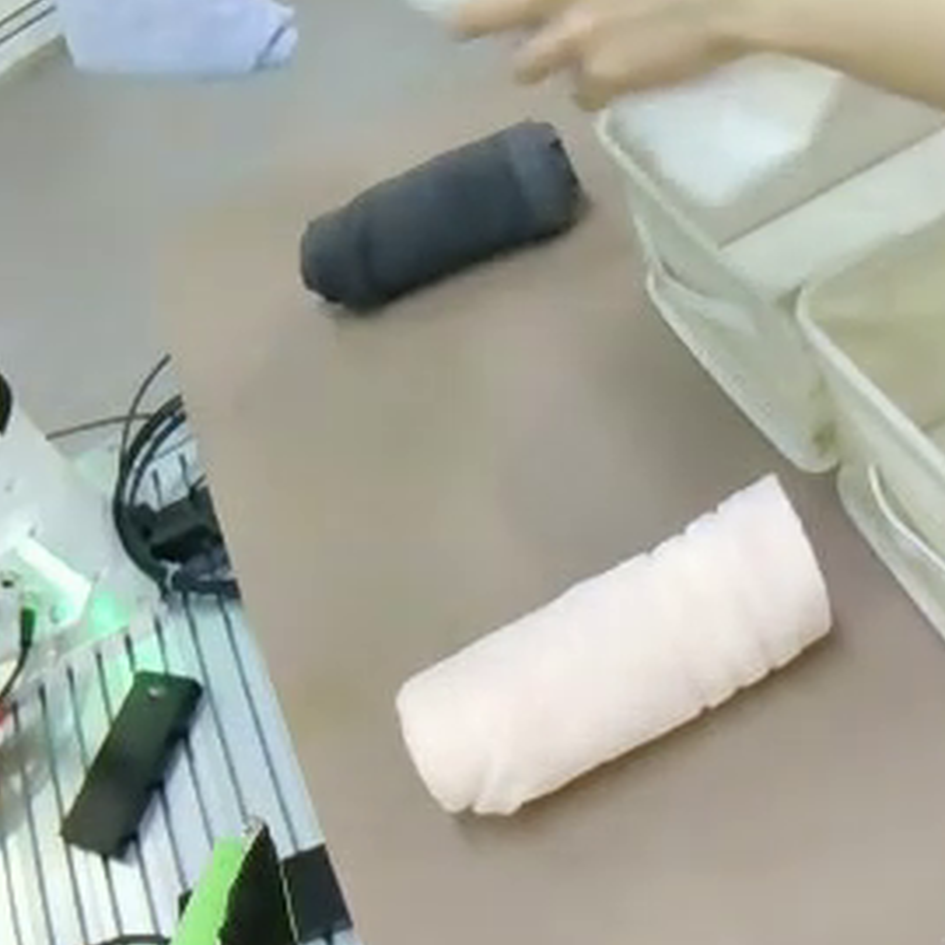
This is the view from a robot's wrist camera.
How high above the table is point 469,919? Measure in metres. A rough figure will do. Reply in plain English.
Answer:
Point 469,919 is 0.00 meters above the table.
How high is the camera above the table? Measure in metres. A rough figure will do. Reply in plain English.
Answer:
The lens's height over the table is 0.55 meters.
